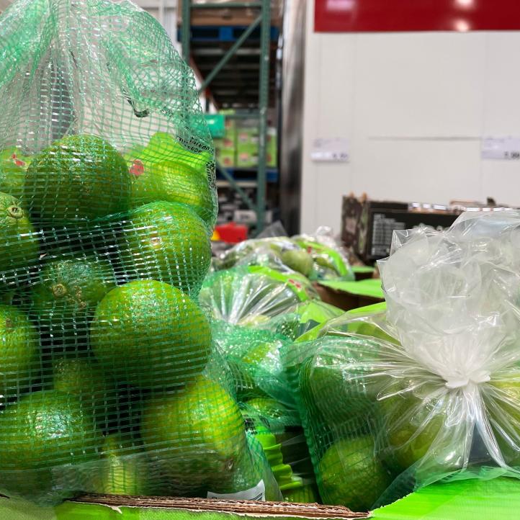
### Along the viewing direction, how far away is the white label on bag at x=242, y=495?
Options: 10 in | 14 in | 29 in | 20 in
20 in

### Along the viewing direction, how far away is the spot at pixel x=29, y=317?
Options: 20 in | 5 in | 10 in
20 in

### Along the viewing direction, how far away is the spot at pixel x=25, y=144?
Options: 33 in | 14 in | 21 in | 9 in
21 in

### Along the viewing direction, how far away is the green lime at x=38, y=446?
Options: 40 in | 19 in
19 in

### Along the viewing direction, how far away is the spot at pixel x=60, y=372?
Options: 20 in | 43 in
20 in

### Along the viewing direction, how far away is the spot at pixel x=148, y=244?
Options: 95 in | 20 in | 9 in | 44 in
20 in

